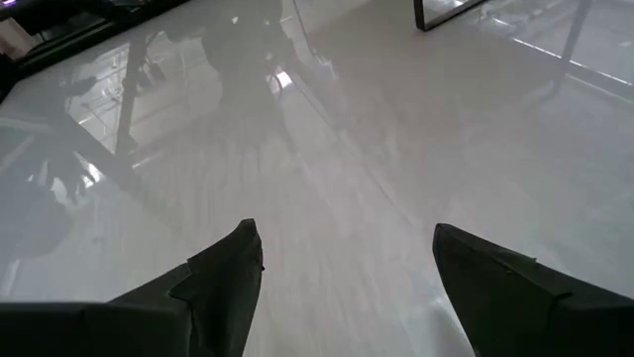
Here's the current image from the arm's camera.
Prompt: Is the spot at pixel x=512, y=200 or is the spot at pixel x=10, y=272 the farther one from the camera?
Response: The spot at pixel x=10, y=272 is farther.

Prompt: How far into the scene is the spot at pixel x=355, y=158, counting from the camera? I need it in cm.
Response: 21.3 cm, roughly.

Prompt: Depth of the spot at pixel x=144, y=186 from the viewer? I need it in cm.
Response: Maybe 25.9 cm.

Prompt: Which is closer to the camera if you compare the spot at pixel x=355, y=201 and the spot at pixel x=160, y=104?
Response: It looks like the spot at pixel x=355, y=201 is nearer.

Prompt: Tell me the distance between the spot at pixel x=10, y=272 and the spot at pixel x=355, y=158. I need it in cm.
Response: Roughly 27.2 cm.

Prompt: Along the viewing direction, how far away is the spot at pixel x=190, y=279? I need it in cm.
Response: That's 6.5 cm.

Prompt: In the actual world, the spot at pixel x=144, y=186 is how far from the spot at pixel x=190, y=279? I need it in cm.
Response: ~22.7 cm

